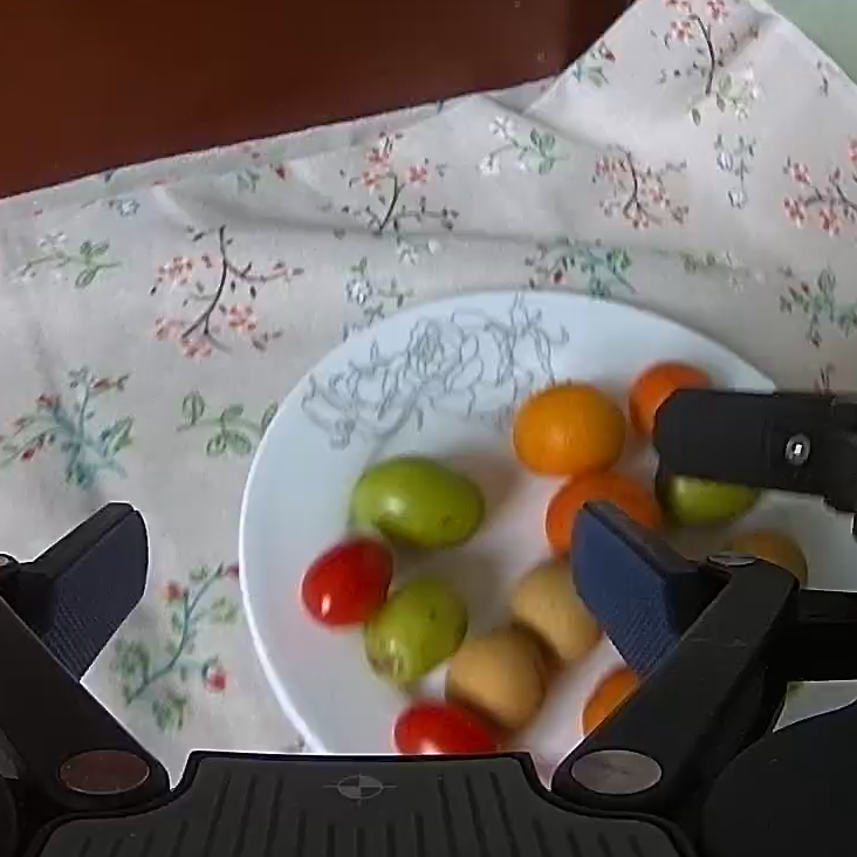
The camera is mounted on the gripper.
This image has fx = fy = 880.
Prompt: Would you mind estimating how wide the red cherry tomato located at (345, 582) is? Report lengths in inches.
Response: 1.1 in

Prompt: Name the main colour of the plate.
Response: White

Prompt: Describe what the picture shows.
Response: A black gripper is positioned over a plate of small red, green, orange and tan fruits, which sits on a floral-patterned cloth.

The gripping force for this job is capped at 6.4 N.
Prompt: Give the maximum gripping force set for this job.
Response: 6.4 N

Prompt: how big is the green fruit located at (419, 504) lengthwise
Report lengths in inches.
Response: 1.5 in

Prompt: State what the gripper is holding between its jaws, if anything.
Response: The gripper is not holding anything between its jaws.

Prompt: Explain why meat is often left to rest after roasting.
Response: Resting helps the meat keep more of its juices when it is cut.

